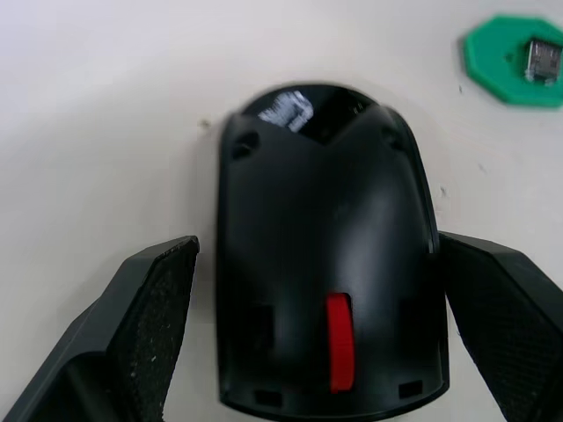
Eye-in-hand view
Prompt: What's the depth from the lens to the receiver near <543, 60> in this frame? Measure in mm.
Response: 141 millimeters

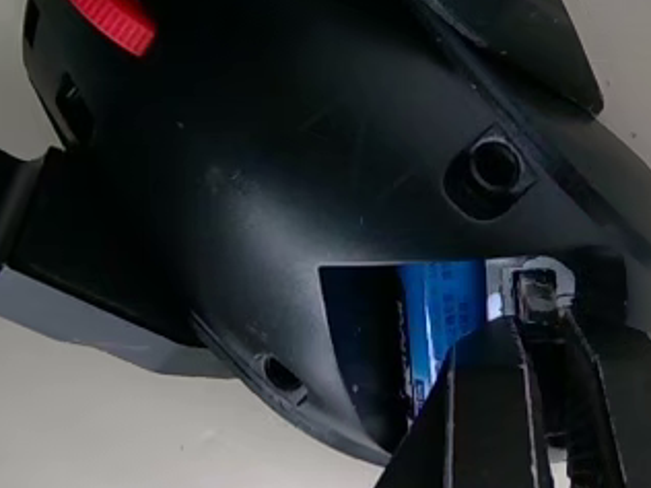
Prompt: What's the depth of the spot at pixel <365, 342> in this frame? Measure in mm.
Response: 111 millimeters

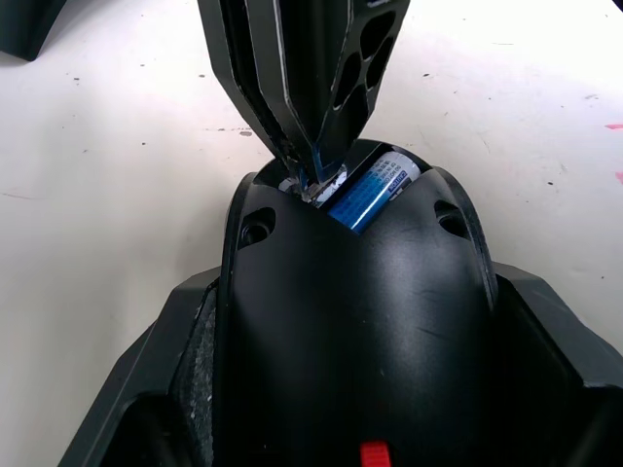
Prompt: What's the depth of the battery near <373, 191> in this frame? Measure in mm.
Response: 93 millimeters

